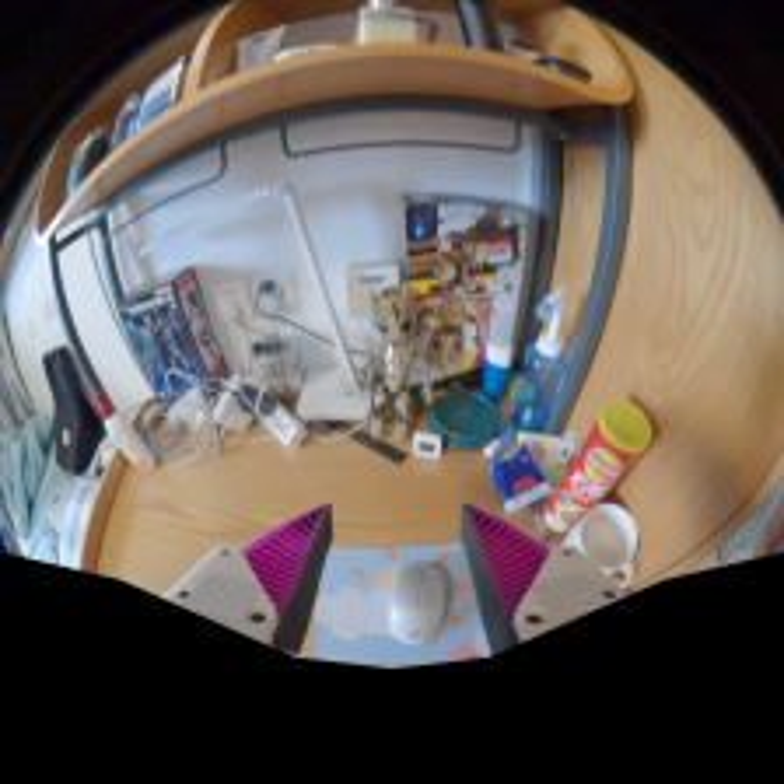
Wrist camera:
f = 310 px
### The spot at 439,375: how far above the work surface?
4.6 cm

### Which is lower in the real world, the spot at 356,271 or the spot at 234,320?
the spot at 234,320

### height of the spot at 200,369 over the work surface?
10.5 cm

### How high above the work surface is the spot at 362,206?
35.0 cm

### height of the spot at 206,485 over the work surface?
0.0 cm

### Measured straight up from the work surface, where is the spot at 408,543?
0.0 cm

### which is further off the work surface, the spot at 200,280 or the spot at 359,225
the spot at 359,225

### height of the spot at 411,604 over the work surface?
5.3 cm

